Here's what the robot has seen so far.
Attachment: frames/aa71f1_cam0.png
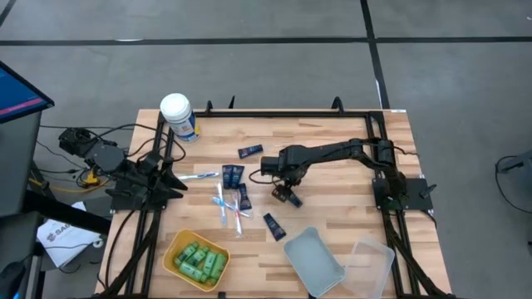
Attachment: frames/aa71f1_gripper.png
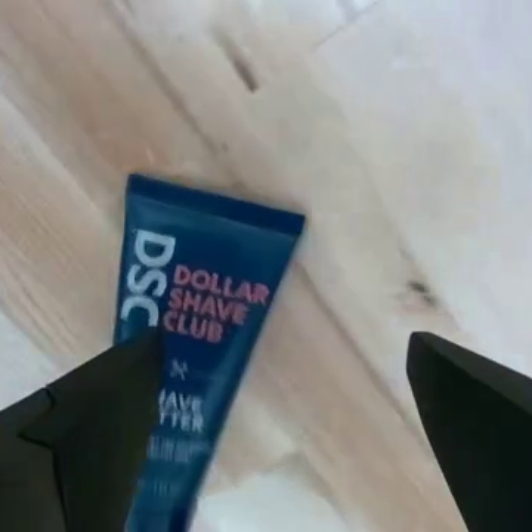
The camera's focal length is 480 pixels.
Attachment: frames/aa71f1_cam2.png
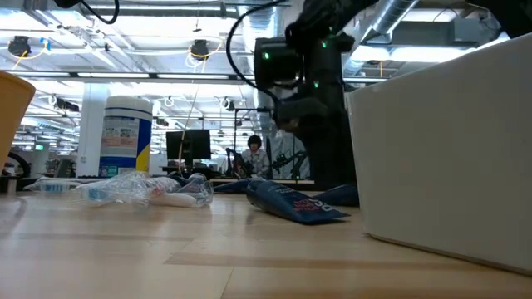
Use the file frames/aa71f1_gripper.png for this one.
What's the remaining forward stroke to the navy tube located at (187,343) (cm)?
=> 1.4 cm
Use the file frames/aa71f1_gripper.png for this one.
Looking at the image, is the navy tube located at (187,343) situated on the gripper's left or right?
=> left
